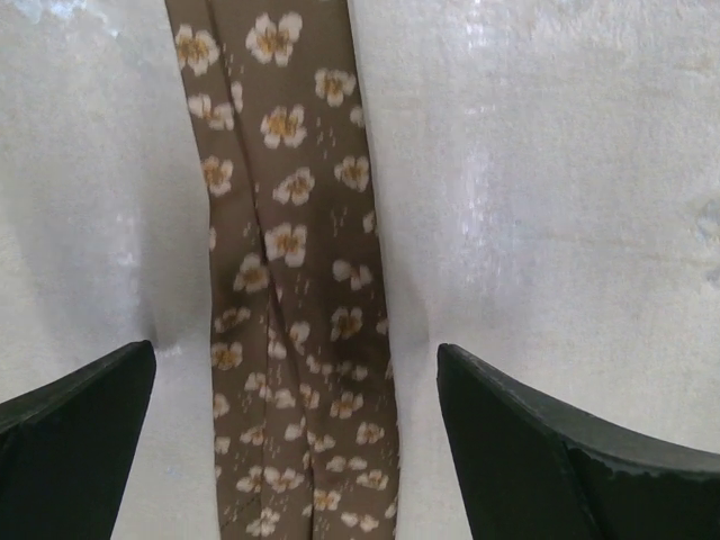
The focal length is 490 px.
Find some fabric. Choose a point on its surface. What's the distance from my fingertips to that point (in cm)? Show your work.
Where the fingertips would meet: at (293, 352), depth: about 14.8 cm
Fabric: at (303, 383), depth: about 15.3 cm
Ahead = object depth - fingertip depth = 15.3 - 14.8 = 0.5 cm
Right of the fingertips: about 0.3 cm
Down from the fingertips: about 1.1 cm
Distance = sqrt(ahead^2 + right^2 + down^2) = sqrt(0.5^2 + 0.3^2 + 1.1^2) = 1.2 cm
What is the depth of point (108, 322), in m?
0.15
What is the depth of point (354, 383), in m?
0.16
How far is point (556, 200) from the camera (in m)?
0.14
